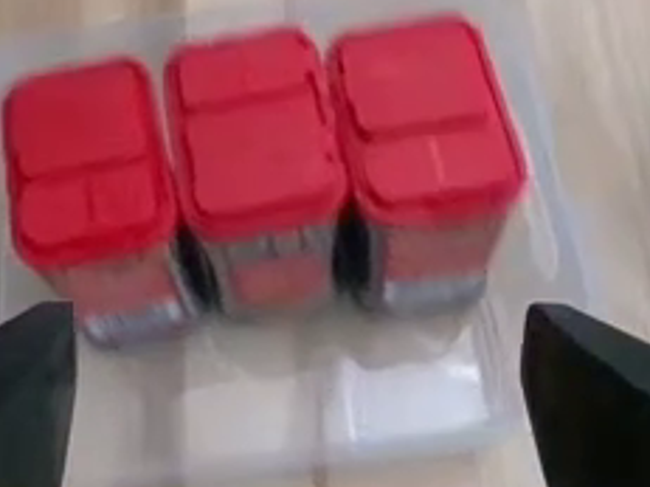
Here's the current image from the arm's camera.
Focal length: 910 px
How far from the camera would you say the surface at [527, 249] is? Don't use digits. thirteen inches
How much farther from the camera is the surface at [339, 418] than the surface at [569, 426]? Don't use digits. nine inches
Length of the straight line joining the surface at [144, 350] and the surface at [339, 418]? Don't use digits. three inches
